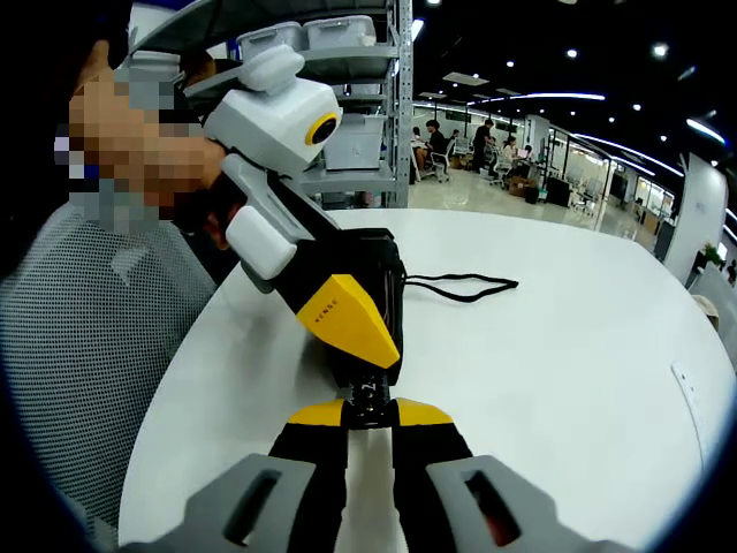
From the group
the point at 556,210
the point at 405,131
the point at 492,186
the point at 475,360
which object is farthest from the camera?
the point at 492,186

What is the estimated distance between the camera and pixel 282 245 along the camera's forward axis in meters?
0.105

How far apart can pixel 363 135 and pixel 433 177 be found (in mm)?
3596

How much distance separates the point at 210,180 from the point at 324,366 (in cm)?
14.8

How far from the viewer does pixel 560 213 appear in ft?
10.550

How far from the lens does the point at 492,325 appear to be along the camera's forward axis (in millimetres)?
201

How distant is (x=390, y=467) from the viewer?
0.109m

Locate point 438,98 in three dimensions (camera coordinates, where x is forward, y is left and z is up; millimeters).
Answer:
(4459, -1607, 4525)

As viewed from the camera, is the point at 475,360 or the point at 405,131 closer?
the point at 475,360

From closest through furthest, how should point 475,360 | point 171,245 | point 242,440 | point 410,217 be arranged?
point 242,440
point 475,360
point 171,245
point 410,217

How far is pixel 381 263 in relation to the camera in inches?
5.09

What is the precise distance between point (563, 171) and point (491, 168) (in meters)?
1.945

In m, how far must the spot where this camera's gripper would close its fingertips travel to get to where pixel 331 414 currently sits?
0.045

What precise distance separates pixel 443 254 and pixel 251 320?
242 mm

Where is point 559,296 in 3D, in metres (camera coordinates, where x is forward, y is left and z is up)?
(0.233, -0.229, -0.014)

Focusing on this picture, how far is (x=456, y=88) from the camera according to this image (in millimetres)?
4199

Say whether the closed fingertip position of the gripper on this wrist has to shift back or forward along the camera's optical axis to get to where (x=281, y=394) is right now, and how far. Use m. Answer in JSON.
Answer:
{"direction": "forward", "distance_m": 0.022}

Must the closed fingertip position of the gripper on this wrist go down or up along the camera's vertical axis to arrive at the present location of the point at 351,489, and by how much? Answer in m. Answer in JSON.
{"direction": "down", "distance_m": 0.049}

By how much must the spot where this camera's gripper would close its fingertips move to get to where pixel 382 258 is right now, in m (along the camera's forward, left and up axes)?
(0.004, -0.002, 0.076)

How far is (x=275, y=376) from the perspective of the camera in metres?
0.159

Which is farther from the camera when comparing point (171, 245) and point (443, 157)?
point (443, 157)

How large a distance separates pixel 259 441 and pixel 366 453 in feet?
0.218

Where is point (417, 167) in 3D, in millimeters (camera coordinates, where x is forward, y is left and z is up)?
(3797, -785, 2026)

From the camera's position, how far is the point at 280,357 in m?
0.174

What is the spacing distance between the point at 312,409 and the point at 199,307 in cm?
22.9

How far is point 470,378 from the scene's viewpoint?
0.158 m

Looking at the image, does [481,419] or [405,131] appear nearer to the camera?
[481,419]
